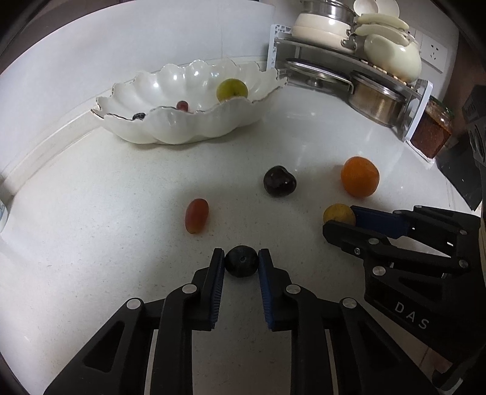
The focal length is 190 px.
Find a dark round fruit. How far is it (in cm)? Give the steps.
Pixel: (242, 258)
Opposite edges: (239, 245), (243, 277)
Size in pixels = sqrt((243 - 239)^2 + (277 - 245)^2) = 32 px
Real size ≈ 2.1 cm
Distance = focal length * real size / size in pixels = 190 * 2.1 / 32 = 12.5 cm
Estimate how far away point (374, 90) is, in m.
0.270
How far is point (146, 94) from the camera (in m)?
0.269
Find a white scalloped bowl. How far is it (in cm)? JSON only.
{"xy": [154, 94], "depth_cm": 27.8}
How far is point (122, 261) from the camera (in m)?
0.123
